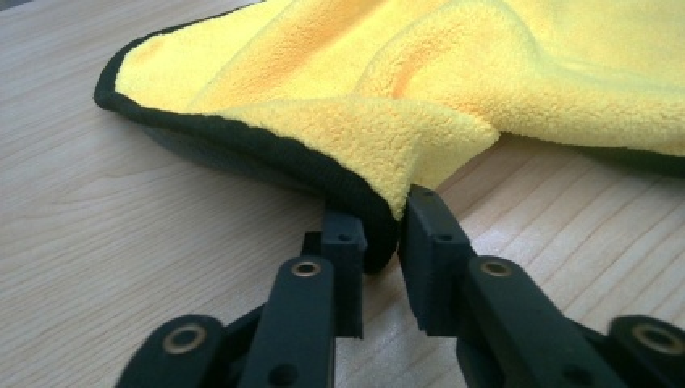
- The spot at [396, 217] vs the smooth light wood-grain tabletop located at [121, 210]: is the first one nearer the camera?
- yes
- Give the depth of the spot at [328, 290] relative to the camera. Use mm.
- 65 mm
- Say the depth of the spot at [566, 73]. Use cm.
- 10.3 cm
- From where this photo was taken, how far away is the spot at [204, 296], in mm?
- 122 mm
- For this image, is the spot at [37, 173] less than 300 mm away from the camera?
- yes
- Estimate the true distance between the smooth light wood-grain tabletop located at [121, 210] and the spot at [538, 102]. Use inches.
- 6.3 in
